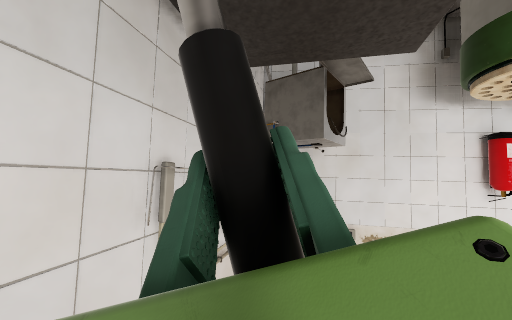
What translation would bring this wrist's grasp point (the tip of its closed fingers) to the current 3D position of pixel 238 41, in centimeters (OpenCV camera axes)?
(-0.1, -4.7, -3.5)

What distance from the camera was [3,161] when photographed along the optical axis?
394 mm

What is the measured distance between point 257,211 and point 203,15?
0.096m

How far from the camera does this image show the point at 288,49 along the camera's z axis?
105.0cm

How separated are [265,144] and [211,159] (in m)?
0.025

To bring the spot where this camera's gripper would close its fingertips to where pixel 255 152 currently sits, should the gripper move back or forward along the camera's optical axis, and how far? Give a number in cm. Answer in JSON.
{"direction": "back", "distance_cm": 4.6}

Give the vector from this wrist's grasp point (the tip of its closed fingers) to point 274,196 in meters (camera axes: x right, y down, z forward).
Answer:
(0.015, 0.026, -0.046)

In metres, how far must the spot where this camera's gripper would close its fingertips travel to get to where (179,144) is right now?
0.812

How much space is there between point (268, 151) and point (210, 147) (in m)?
0.026

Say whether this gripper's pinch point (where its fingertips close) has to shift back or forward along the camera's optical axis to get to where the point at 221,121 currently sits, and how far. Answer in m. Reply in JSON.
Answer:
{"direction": "back", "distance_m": 0.046}

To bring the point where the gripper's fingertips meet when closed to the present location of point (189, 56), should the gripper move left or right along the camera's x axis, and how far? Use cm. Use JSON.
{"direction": "left", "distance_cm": 2.3}

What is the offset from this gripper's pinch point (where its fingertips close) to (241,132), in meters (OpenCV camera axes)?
(0.001, -0.002, -0.047)

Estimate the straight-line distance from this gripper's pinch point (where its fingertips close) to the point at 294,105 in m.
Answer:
1.419

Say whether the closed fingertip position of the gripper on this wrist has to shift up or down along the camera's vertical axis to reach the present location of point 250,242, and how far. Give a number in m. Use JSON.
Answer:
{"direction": "down", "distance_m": 0.044}

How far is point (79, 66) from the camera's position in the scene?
51.8 centimetres

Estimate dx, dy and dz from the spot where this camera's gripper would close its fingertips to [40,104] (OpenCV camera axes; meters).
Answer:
(-0.410, -0.097, 0.300)

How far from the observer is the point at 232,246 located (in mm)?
99

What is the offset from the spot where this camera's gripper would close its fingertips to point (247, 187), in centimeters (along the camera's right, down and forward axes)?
(0.4, 2.1, -5.0)

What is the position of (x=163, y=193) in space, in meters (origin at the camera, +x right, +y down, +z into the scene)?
(-0.314, 0.114, 0.781)

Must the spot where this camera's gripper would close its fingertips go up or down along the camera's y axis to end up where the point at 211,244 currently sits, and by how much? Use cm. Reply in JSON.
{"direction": "down", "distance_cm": 4.4}
